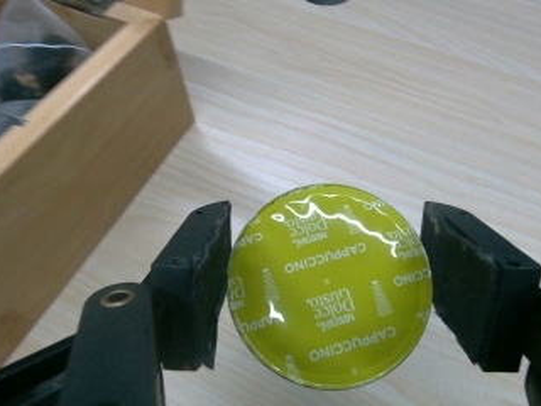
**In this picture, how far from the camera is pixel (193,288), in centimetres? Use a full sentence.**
From the viewpoint of this photo, pixel (193,288) is 6.8 centimetres away.

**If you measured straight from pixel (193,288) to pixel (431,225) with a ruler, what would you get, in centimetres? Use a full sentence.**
The distance of pixel (193,288) from pixel (431,225) is about 5.9 centimetres.

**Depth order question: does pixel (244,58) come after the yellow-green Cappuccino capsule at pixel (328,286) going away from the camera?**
yes

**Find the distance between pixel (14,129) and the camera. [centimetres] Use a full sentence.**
From the lens, pixel (14,129) is about 14.5 centimetres away.

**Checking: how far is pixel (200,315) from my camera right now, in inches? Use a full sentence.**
From the lens, pixel (200,315) is about 2.8 inches away.

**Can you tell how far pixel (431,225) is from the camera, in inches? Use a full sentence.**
Seen from the camera, pixel (431,225) lies at a depth of 3.5 inches.

